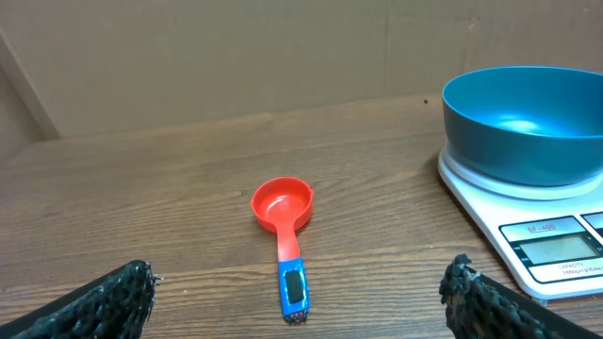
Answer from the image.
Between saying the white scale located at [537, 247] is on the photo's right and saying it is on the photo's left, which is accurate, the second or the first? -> The first
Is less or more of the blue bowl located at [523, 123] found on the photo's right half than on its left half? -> More
